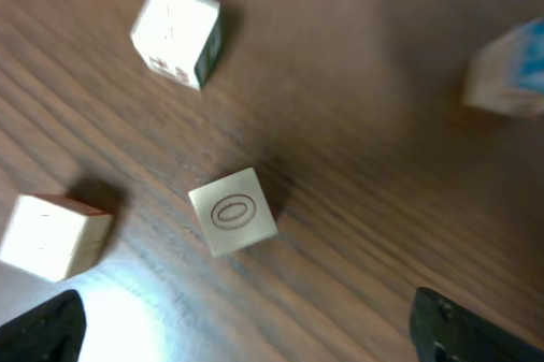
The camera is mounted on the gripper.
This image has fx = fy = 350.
How much lateral travel brings the tool tip in line with the snail block seen at <228, 202>, in millimetres? Roughly is fine. Use a full sentence.
Measured left/right from the fingertips, the snail block seen at <228, 202> sits 6 mm left.

how far till the fingertips are even with the snail block seen at <228, 202>
Use millimetres. Roughly is fine. Use a full sentence.
The gripper's remaining advance to be level with the snail block seen at <228, 202> is 60 mm.

In the wrist cam, what up/down offset separates the end effector's pointing axis from the snail block seen at <228, 202>, in millimetres? Roughly is fine. Use a full sentence.
In the end effector's frame, the snail block seen at <228, 202>'s up/down displacement from the approach line is 6 mm up.

